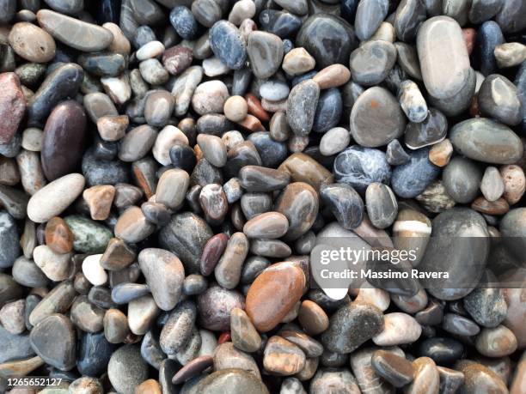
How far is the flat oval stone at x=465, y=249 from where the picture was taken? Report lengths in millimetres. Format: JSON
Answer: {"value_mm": 442}
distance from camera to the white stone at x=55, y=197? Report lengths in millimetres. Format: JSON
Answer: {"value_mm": 457}
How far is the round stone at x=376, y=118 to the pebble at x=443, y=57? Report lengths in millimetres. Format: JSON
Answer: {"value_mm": 57}
